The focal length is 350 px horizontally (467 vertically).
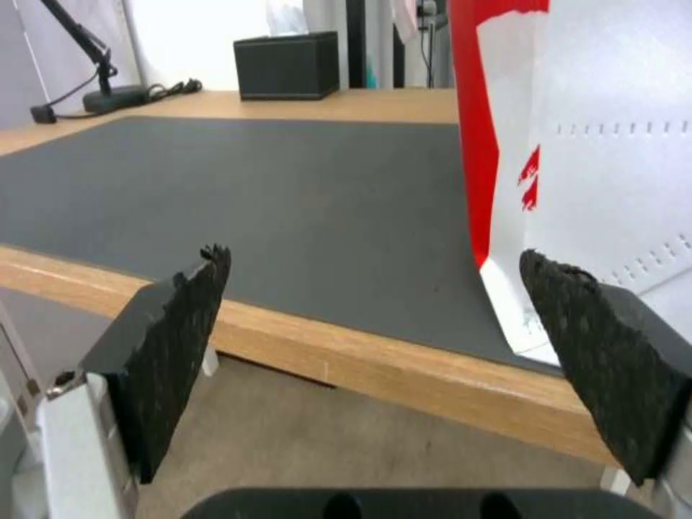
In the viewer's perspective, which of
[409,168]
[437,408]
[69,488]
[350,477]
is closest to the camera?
[69,488]

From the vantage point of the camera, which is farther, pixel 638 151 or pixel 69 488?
pixel 638 151

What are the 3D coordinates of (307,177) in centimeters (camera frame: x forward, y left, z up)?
(40.6, 4.6, 7.1)

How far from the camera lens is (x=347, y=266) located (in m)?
0.28

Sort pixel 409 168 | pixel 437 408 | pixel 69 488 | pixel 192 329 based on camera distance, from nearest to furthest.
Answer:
1. pixel 69 488
2. pixel 192 329
3. pixel 437 408
4. pixel 409 168

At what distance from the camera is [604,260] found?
172 mm

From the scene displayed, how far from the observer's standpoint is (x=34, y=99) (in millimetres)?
1058

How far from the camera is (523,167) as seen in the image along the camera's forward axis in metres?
0.18

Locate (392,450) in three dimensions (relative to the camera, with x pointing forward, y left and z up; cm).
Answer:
(111.7, -14.6, -45.7)

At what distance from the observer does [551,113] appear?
165 millimetres

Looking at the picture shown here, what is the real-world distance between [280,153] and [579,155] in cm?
38.1

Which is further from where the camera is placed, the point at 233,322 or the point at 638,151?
the point at 233,322

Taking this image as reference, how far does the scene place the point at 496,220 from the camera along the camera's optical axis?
0.662 feet

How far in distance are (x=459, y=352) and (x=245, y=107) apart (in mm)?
652

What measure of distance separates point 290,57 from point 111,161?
36.9cm

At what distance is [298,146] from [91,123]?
518 millimetres

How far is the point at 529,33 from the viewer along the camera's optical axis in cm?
16.2

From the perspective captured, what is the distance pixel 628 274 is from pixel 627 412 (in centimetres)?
11.3

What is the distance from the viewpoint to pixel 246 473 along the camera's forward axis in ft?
3.51

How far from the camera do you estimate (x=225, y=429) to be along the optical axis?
1182 mm

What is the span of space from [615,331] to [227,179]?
0.41 meters

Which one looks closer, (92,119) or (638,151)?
(638,151)

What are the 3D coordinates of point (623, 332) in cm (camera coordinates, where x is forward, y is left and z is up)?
(8.4, -6.7, -1.3)
